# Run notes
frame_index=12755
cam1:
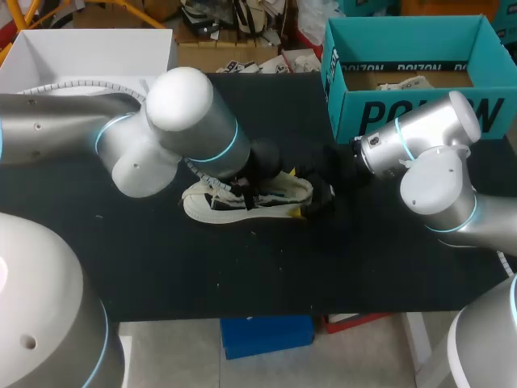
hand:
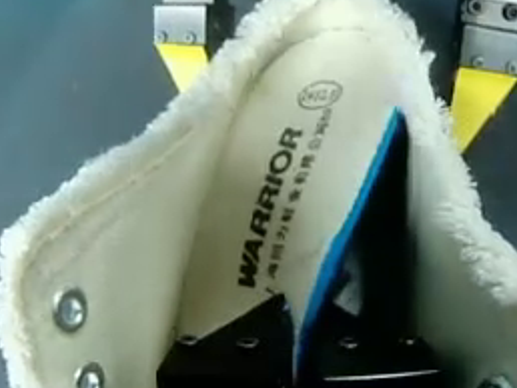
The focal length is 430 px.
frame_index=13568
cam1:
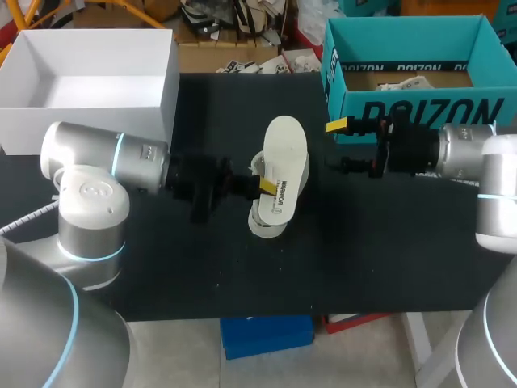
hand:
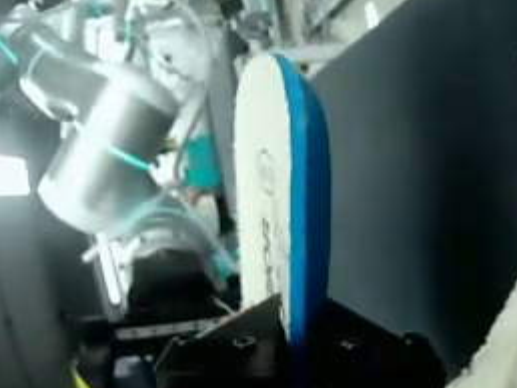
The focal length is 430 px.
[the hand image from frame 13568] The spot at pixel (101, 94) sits 397 mm from the camera.
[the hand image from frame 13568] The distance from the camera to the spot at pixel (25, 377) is 3345 mm.
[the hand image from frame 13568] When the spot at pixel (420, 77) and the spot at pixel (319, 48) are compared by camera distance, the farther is the spot at pixel (319, 48).
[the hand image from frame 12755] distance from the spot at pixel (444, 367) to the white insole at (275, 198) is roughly 61 mm
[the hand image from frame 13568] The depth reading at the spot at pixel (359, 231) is 450 mm.
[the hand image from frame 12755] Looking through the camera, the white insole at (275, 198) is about 114 mm away.
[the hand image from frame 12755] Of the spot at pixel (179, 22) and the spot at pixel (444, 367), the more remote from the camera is the spot at pixel (179, 22).
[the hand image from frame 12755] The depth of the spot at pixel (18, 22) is 258 mm.
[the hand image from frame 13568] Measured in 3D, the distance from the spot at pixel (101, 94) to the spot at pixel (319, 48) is 1125 mm.
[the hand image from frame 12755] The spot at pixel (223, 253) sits 113 mm from the camera.
